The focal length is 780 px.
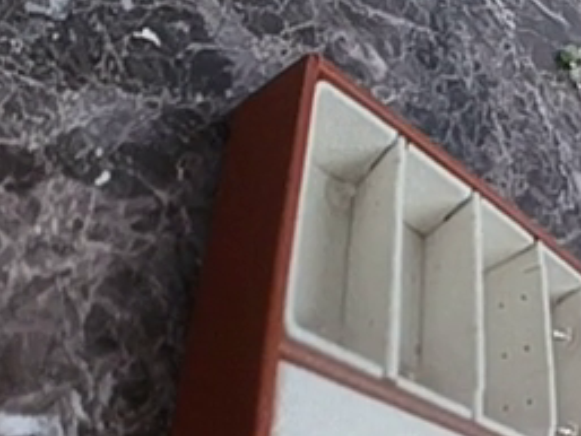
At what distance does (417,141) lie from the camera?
0.525 feet

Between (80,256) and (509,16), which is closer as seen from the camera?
(80,256)

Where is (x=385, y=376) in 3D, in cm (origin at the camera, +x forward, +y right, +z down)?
(12.8, 1.6, 2.7)

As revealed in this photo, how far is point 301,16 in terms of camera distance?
19.0cm

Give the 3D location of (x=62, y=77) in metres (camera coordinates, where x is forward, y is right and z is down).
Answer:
(0.135, -0.041, -0.026)

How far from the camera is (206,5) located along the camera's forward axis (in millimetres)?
168

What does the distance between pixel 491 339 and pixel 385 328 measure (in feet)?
0.165

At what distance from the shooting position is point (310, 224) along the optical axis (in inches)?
5.87

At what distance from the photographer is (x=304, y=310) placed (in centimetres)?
13.7

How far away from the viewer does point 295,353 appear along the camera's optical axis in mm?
118

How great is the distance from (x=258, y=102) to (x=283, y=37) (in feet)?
0.122

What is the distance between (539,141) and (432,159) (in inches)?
4.42

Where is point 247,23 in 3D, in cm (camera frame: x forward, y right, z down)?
(17.6, -1.1, -4.5)

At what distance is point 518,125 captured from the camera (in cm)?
25.3

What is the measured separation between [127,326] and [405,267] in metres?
0.067

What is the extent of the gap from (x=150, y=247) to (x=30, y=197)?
0.023 meters

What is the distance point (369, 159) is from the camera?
159mm

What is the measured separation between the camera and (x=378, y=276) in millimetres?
142

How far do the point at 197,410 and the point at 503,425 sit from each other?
75mm
